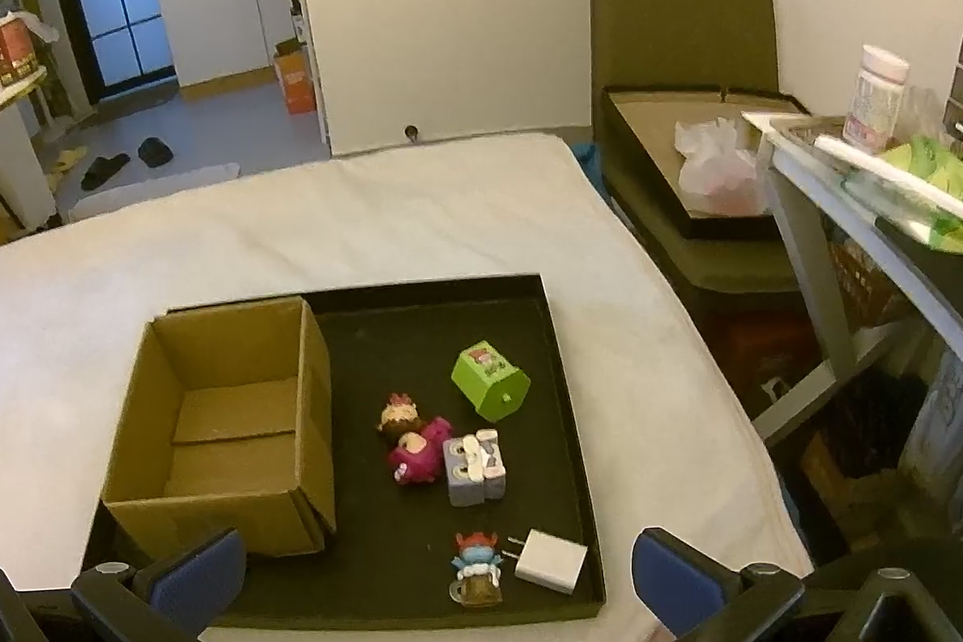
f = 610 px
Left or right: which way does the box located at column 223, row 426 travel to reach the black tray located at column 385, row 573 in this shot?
Right.
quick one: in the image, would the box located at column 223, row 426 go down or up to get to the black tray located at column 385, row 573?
Down.
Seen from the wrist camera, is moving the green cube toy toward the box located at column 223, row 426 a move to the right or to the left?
Left.
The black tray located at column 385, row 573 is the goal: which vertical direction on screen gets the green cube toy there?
Down.
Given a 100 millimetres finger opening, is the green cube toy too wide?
No.
